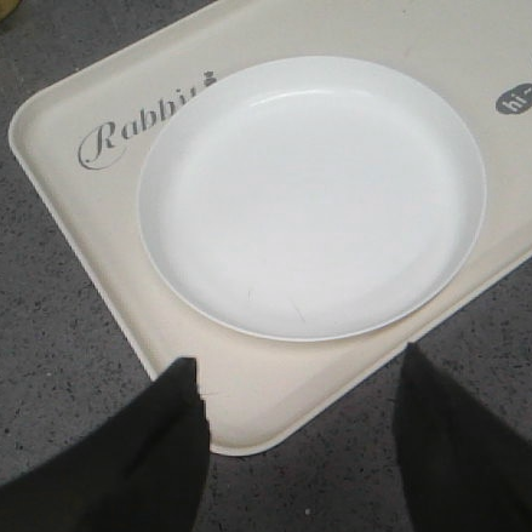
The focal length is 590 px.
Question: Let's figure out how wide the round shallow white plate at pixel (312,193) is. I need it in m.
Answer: 0.182 meters

